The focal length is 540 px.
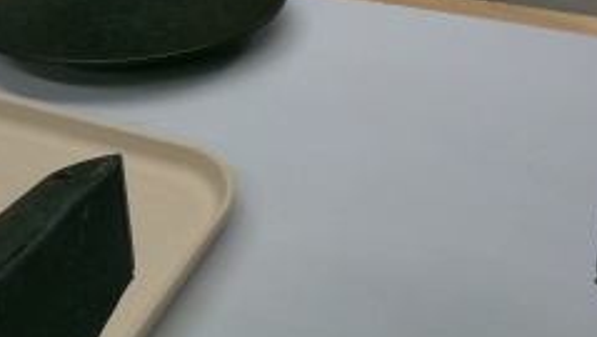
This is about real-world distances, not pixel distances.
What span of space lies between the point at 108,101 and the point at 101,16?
10.6 cm

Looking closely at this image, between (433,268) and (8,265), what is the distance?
17.2 centimetres

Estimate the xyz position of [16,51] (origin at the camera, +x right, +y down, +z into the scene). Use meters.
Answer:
(-0.161, -0.067, 0.312)

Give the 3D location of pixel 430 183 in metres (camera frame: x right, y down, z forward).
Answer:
(0.061, 0.007, 0.249)

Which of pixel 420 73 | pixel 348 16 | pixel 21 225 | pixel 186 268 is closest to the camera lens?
pixel 21 225

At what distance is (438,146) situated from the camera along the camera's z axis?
270mm

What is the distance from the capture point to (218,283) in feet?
0.67

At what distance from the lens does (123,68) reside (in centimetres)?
32.5

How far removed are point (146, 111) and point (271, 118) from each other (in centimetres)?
6.7

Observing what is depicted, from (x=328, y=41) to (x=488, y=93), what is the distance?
11.2cm

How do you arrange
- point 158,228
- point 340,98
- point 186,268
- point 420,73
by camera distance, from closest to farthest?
point 186,268 → point 158,228 → point 340,98 → point 420,73

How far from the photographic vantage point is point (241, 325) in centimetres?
19.1

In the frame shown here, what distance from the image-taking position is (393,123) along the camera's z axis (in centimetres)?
28.5

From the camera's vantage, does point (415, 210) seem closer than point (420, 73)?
Yes

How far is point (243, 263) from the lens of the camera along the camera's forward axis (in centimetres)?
21.2

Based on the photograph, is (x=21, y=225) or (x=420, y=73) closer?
(x=21, y=225)

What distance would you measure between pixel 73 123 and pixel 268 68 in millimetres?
119

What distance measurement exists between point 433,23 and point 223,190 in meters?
0.23

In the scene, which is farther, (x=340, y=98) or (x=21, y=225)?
(x=340, y=98)

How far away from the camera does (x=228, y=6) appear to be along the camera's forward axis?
37.6 centimetres

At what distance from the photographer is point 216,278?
8.13 inches

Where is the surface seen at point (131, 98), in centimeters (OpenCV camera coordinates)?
(-9.2, -3.9, 30.1)

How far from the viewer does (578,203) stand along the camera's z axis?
23.9 centimetres
